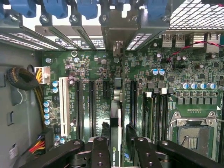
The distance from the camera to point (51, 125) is 21.0 cm.
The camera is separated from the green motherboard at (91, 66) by 20.4 cm.
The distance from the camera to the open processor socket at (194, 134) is 21.3 cm.
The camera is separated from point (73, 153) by 9.1 cm.
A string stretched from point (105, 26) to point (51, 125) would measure 17.6 cm.
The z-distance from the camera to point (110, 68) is 20.5 cm.
